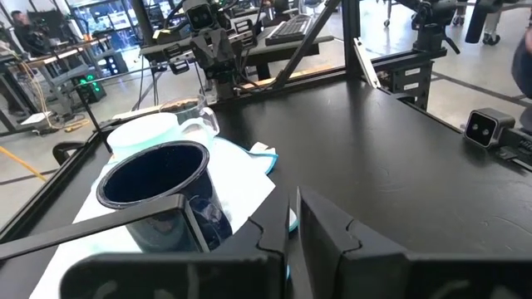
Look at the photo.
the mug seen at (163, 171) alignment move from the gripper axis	12.5 cm left and 6.4 cm down
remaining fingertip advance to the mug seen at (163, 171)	17.1 cm
